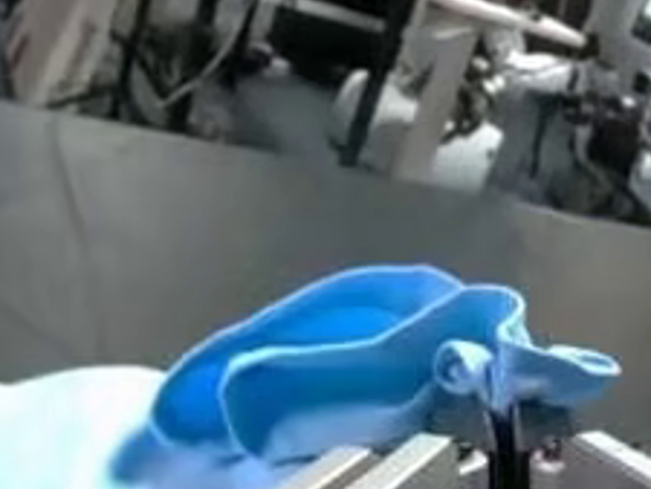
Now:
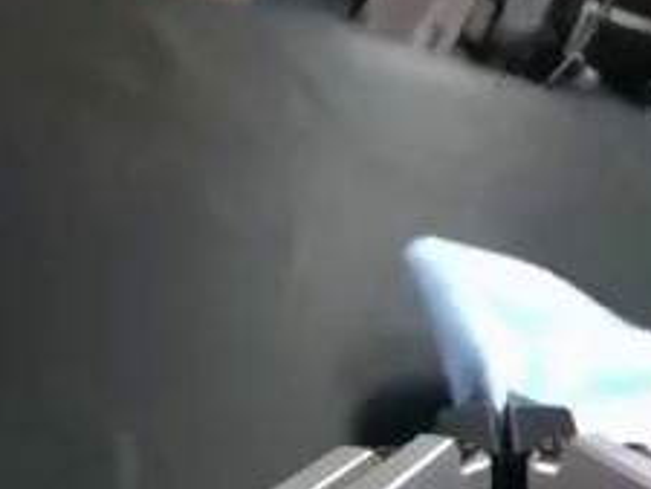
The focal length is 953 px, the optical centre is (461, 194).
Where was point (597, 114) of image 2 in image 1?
[24, 113]
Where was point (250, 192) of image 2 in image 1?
out of view
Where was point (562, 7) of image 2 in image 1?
out of view
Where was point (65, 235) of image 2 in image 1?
out of view
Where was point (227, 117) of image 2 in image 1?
out of view
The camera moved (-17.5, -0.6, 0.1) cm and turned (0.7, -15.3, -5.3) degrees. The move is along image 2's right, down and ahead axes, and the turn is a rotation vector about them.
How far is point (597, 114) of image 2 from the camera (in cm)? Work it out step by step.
Same point in image 1: (24, 113)
Lens distortion: small
Corrected for the turn = (24, 113) rotated by (-0.7, 15.3, 5.3) degrees = (312, 105)
Disparity in x = 312 - 597 = -285 px
Pixels from centre = 312 - 461 = -149 px
Depth = (focal length × move right - pixels from centre × move ahead) / disparity = (953 × (-17.5) - (-149) × 0.1) / (-285) = (-16677.5 - (-14.9)) / (-285) = -16662.6 / (-285) = 58.5 cm
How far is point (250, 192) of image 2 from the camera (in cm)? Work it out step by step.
Same point in image 1: out of view, so can't triangulate
Depth ≈ 34.8 cm
